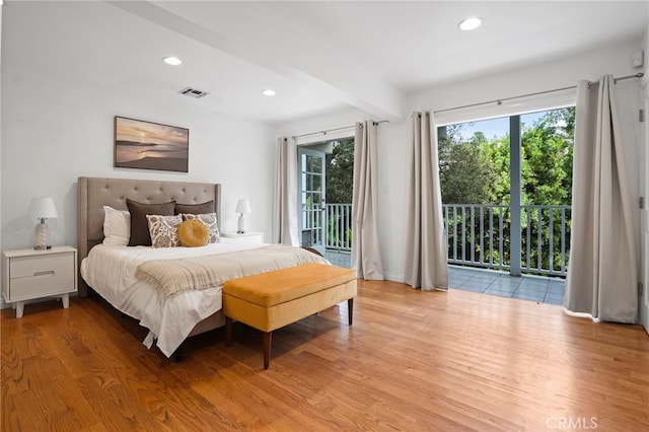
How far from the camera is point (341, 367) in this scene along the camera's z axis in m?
2.13

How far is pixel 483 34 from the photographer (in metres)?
2.78

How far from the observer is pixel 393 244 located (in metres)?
4.41

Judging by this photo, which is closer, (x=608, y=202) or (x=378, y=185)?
(x=608, y=202)

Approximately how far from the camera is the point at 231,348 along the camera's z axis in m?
2.41

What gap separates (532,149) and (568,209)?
0.93m

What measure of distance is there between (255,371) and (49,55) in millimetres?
3249

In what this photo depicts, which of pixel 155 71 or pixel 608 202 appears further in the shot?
pixel 155 71

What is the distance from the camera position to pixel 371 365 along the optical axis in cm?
215

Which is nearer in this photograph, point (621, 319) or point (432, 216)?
point (621, 319)

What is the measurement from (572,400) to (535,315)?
1407mm

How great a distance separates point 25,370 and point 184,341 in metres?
0.91

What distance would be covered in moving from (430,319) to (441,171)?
3.47 m

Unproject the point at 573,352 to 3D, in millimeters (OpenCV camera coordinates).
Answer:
(1719, 942, 2328)

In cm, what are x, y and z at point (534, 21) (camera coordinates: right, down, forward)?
(162, -149, 259)

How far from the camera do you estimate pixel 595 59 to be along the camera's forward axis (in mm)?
3035

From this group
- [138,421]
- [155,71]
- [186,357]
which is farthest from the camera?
[155,71]

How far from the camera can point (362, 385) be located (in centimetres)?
192

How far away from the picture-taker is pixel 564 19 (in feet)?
8.41

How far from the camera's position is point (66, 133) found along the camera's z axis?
3504 mm

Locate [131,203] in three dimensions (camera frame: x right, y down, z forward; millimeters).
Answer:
(-2098, -138, 3662)

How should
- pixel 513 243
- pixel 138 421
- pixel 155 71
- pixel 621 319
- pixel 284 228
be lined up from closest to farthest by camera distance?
pixel 138 421 → pixel 621 319 → pixel 155 71 → pixel 513 243 → pixel 284 228

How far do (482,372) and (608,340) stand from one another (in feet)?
4.12
